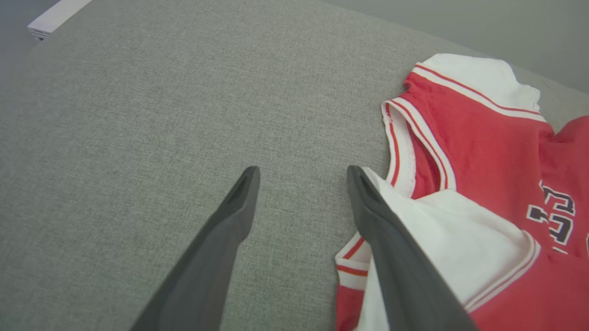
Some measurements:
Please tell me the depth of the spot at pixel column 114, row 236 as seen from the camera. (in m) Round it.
Somewhere near 0.14m.

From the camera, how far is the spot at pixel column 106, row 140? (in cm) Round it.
Close to 17cm.

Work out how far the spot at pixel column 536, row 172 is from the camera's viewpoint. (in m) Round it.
0.19m from the camera.

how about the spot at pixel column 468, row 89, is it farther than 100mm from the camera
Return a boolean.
True

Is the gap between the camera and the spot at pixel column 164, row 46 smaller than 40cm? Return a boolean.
True

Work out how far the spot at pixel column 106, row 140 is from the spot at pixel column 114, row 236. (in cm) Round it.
Around 8cm.

